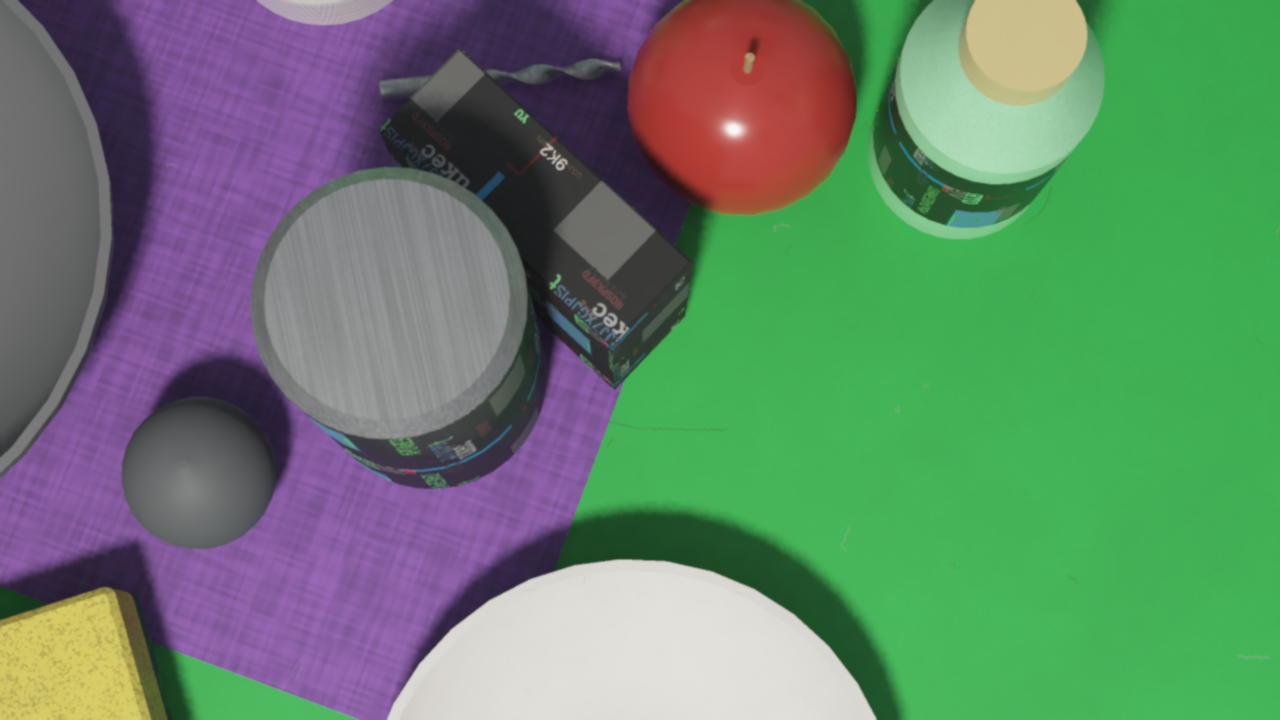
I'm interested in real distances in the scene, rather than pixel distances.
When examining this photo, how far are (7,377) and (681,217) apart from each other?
20.1 centimetres

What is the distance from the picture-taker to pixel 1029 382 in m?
0.61

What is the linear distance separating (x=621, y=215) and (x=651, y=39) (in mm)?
67

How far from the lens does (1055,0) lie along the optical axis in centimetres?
51.7

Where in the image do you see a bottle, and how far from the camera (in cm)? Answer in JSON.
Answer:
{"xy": [983, 111], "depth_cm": 53.1}

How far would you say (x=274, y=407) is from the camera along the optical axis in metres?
0.61

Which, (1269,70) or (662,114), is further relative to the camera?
(1269,70)

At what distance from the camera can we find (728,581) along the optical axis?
57.3 centimetres

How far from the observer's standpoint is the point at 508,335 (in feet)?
1.61

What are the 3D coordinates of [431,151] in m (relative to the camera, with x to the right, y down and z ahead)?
(-0.055, -0.055, 0.543)

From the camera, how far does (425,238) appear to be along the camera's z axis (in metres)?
0.49

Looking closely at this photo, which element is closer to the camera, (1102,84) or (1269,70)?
(1102,84)

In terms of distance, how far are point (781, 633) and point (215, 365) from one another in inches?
7.24

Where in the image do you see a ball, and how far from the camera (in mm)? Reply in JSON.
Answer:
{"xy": [199, 473], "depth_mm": 564}

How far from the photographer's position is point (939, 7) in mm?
547

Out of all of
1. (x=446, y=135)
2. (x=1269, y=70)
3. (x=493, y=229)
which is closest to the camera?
(x=493, y=229)

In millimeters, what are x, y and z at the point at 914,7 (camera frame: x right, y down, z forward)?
(84, -107, 633)

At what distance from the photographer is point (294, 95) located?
62.6 centimetres

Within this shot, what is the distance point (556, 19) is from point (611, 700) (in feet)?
0.67
